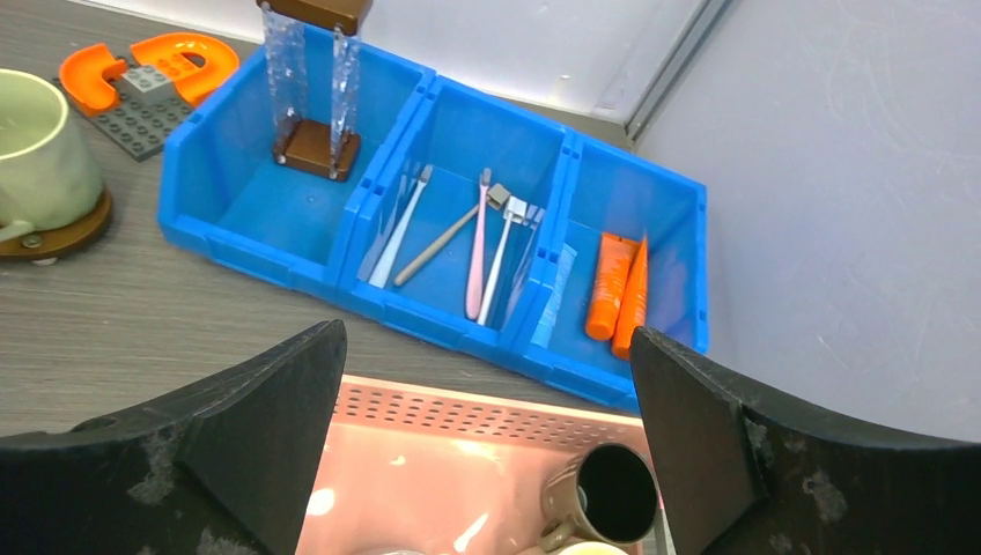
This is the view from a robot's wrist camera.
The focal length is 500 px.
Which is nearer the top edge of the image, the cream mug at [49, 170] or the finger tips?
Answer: the cream mug at [49, 170]
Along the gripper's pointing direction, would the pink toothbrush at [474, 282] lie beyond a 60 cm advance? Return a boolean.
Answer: false
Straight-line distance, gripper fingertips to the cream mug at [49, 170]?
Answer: 38.3 cm
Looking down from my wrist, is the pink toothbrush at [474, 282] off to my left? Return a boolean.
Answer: true
